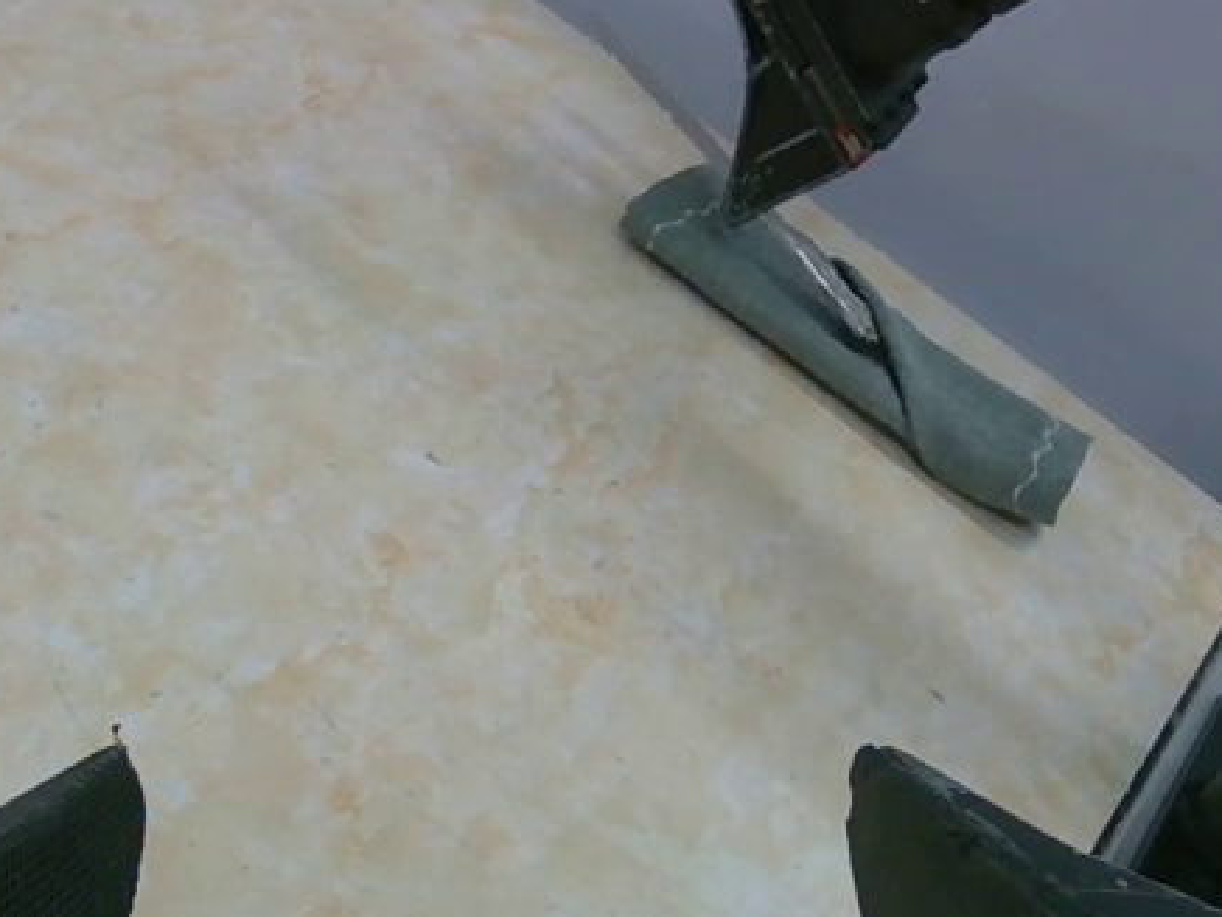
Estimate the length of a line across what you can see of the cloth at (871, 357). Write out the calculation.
Actual size ≈ 26.5 cm
Opposite edges: (642, 193), (1064, 495)
Apparent size = √((1064 − 642)² + (495 − 193)²) = 519 px
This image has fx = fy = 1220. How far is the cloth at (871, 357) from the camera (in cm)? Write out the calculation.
Depth = focal length × actual size / apparent size = 1220 × 26.5 / 519 = 62.3 cm
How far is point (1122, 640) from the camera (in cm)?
57.4
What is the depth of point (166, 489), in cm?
45.9
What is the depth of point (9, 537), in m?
0.43
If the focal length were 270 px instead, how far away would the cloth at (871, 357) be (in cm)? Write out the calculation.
Depth = focal length × actual size / apparent size = 270 × 26.5 / 519 = 13.8 cm
